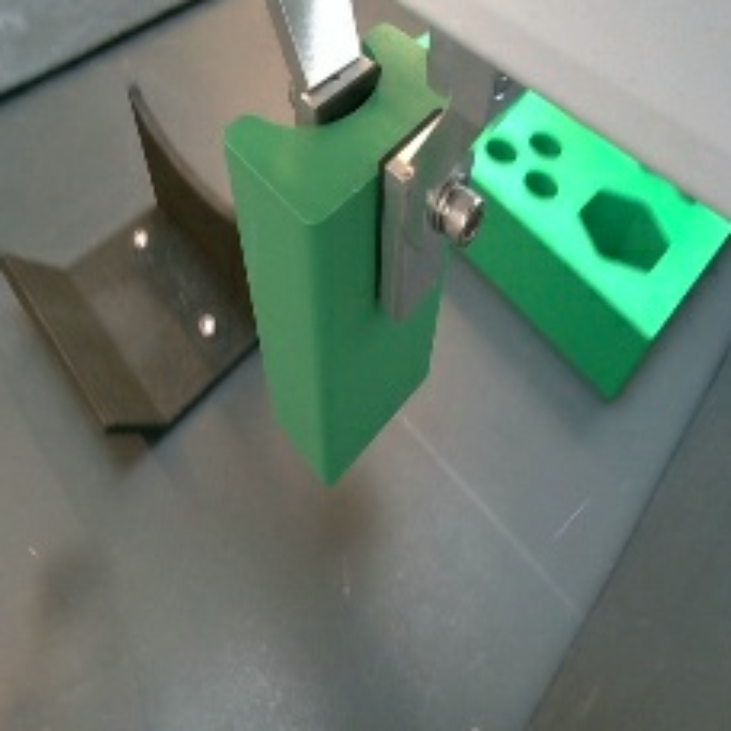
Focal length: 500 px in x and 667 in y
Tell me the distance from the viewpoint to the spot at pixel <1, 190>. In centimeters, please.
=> About 35.2 centimeters.
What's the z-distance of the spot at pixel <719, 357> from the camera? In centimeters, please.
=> 32.7 centimeters.
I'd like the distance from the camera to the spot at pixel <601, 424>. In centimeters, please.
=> 30.0 centimeters or so.
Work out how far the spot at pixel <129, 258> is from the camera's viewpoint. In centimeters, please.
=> That's 32.3 centimeters.
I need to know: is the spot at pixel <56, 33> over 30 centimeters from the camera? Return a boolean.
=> True
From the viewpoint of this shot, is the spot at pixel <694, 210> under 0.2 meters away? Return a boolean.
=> False
